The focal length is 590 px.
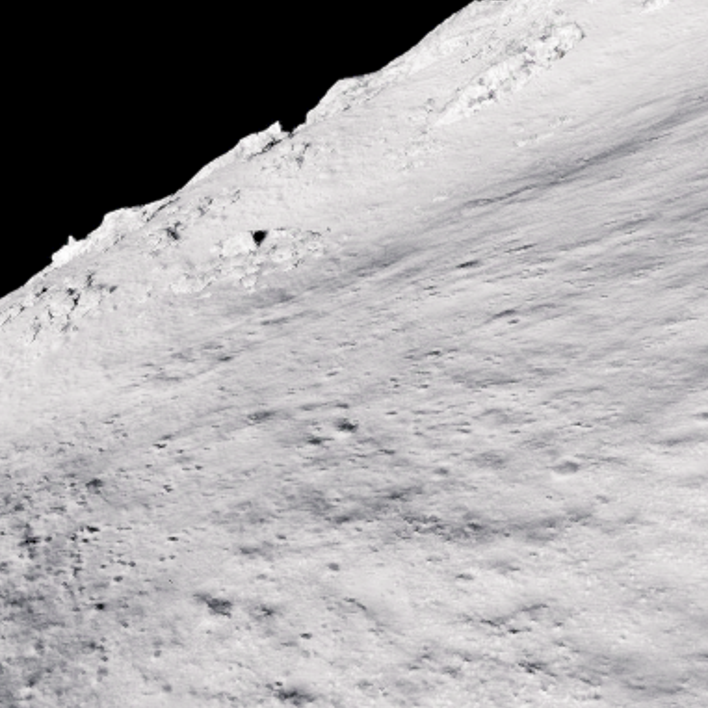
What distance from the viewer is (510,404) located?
47.8 feet

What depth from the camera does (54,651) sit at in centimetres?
1293

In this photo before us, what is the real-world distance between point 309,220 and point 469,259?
1936 cm

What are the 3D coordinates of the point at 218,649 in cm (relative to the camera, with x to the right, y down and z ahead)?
(-269, 583, 1127)

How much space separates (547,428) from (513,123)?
3372 centimetres

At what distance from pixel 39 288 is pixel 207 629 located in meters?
45.4

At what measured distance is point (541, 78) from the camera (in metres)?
44.6

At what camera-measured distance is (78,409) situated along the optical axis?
99.3 feet

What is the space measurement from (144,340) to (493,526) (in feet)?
92.4

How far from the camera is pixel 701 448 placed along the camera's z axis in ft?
35.9

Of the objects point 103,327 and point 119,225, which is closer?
point 103,327

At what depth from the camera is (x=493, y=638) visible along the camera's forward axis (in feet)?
30.6

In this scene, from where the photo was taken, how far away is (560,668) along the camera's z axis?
28.0 feet

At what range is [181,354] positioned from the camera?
31.1 meters

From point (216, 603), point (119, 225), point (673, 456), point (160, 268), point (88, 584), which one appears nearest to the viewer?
point (673, 456)

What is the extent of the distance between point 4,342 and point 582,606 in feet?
151

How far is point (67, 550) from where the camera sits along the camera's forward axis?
658 inches

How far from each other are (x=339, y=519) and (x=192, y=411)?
11.1 m

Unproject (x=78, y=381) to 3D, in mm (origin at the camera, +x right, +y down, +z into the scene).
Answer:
(-16090, 1668, 33760)

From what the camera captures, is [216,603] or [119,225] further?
[119,225]

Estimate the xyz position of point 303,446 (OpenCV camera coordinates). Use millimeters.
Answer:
(-1462, 2655, 16634)

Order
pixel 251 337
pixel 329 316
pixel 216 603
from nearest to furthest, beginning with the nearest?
1. pixel 216 603
2. pixel 329 316
3. pixel 251 337

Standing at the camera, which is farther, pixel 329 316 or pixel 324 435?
pixel 329 316
